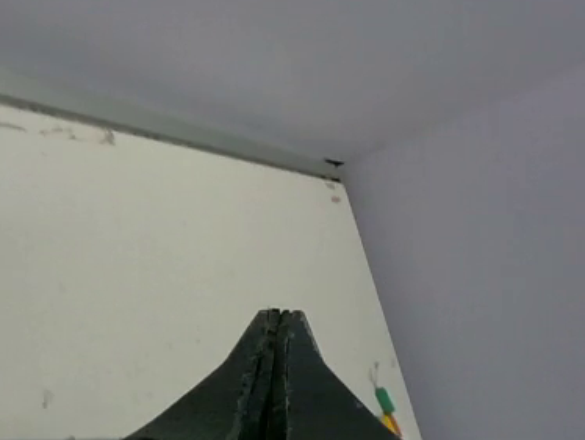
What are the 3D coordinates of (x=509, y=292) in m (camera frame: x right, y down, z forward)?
(0.285, 0.094, 0.787)

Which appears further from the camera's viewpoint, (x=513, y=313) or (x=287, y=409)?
(x=513, y=313)

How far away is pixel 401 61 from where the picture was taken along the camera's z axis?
1.886 feet

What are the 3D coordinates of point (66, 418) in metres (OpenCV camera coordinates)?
(-0.127, 0.112, 0.349)

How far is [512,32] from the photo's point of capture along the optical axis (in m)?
0.57

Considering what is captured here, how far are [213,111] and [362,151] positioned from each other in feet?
1.08

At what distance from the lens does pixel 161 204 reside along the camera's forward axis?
0.49 m

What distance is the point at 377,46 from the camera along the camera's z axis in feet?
1.74

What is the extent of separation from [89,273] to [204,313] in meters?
0.11

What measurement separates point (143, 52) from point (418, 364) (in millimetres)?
580

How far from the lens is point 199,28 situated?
1.415ft

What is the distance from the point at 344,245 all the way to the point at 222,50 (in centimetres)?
37.4

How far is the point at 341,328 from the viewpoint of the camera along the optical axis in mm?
692

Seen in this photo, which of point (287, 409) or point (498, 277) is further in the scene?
point (498, 277)

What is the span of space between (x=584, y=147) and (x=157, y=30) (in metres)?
0.57

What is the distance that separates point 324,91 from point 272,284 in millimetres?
196

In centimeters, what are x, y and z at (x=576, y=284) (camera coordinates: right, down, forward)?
(35.8, 8.1, 74.9)

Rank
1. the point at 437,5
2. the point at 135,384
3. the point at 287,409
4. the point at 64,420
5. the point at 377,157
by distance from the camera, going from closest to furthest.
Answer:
the point at 287,409, the point at 64,420, the point at 135,384, the point at 437,5, the point at 377,157

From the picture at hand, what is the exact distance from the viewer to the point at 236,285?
1.776 feet

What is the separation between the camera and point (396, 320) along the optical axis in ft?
2.81

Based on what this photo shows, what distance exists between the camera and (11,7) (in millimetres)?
354

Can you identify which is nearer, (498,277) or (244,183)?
(244,183)

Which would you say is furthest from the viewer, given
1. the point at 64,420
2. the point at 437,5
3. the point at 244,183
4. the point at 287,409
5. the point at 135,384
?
the point at 244,183
